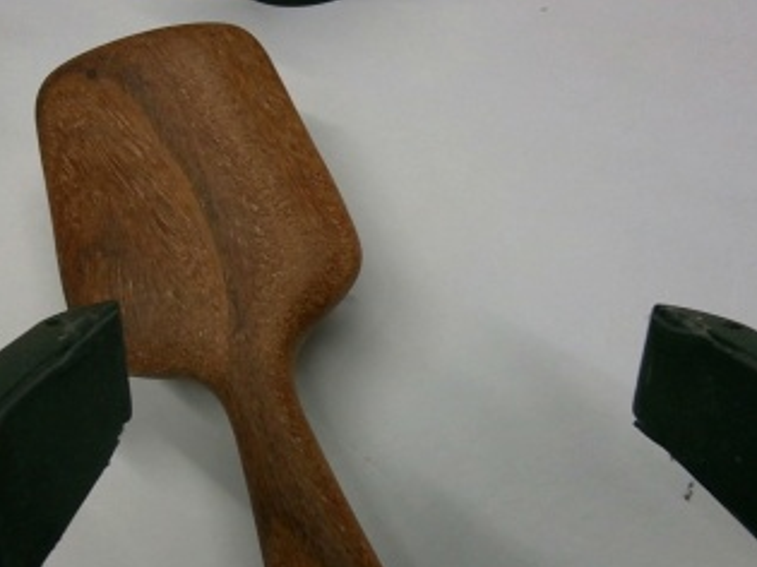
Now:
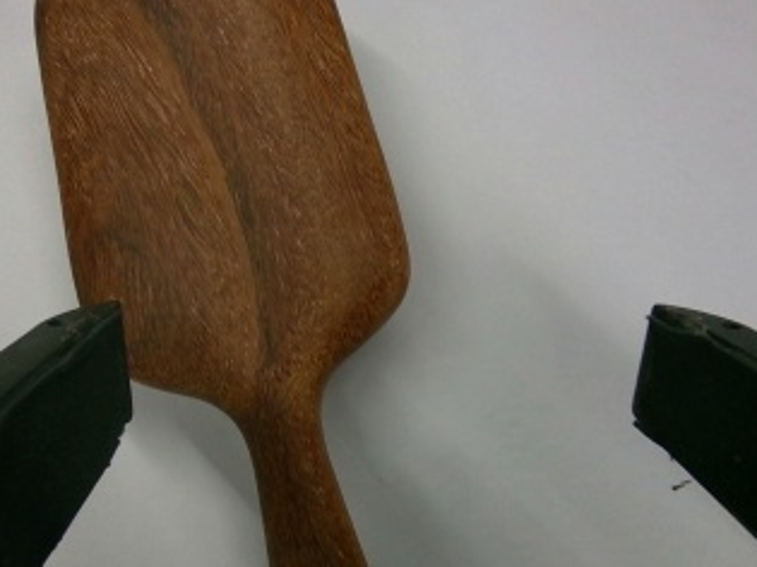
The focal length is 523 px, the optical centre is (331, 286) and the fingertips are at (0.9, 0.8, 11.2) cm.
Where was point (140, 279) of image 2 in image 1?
[121, 277]
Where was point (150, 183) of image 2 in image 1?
[128, 202]
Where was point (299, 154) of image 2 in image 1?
[252, 166]
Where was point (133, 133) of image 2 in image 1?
[113, 169]
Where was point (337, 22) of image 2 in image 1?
[278, 79]
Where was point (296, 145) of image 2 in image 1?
[250, 160]
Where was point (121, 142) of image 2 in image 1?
[104, 177]
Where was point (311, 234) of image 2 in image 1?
[267, 221]
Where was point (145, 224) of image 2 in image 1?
[125, 233]
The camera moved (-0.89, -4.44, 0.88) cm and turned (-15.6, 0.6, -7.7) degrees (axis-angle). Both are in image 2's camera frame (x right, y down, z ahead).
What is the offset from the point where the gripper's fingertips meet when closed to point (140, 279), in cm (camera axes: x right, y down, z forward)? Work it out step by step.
Match in image 1: (121, 277)
Lens distortion: small
With the camera's turn undone = (121, 277) rotated by (15.6, -0.6, 7.7) degrees = (117, 99)
Parallax in y = 99 - 279 = -180 px
Pixels from centre = 99 - 286 = -187 px
Depth = (focal length · move down - pixels from centre · move ahead) / parallax = (523 · (-4.44) - (-187) · 0.88) / (-180) = (-2322.12 - (-164.56)) / (-180) = -2157.56 / (-180) = 12.0 cm
Right of the camera = (x - centre x) · depth / focal length = (140 - 331) · 12.0 / 523 = -4.4 cm
Down from the camera = (y - centre y) · depth / focal length = (279 - 286) · 12.0 / 523 = -0.2 cm
Offset = (right, down, depth) - fingertips = (-4.4, -0.2, 12.0) - (0.9, 0.8, 11.2) = (-5.3, -1.0, 0.8) cm
Would the fingertips close on that exact spot? no
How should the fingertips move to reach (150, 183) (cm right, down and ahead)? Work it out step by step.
Match in image 1: (128, 202)
Lens distortion: small
With the camera's turn undone = (128, 202) rotated by (15.6, -0.6, 7.7) degrees = (127, 14)
Parallax in y = 14 - 183 = -169 px
Pixels from centre = 14 - 286 = -272 px
Depth = (focal length · move down - pixels from centre · move ahead) / parallax = (523 · (-4.44) - (-272) · 0.88) / (-169) = (-2322.12 - (-239.36)) / (-169) = -2082.76 / (-169) = 12.3 cm
Right of the camera = (x - centre x) · depth / focal length = (150 - 331) · 12.3 / 523 = -4.3 cm
Down from the camera = (y - centre y) · depth / focal length = (183 - 286) · 12.3 / 523 = -2.4 cm
Offset = (right, down, depth) - fingertips = (-4.3, -2.4, 12.3) - (0.9, 0.8, 11.2) = (-5.2, -3.2, 1.1) cm
Would the fingertips close on that exact spot? no
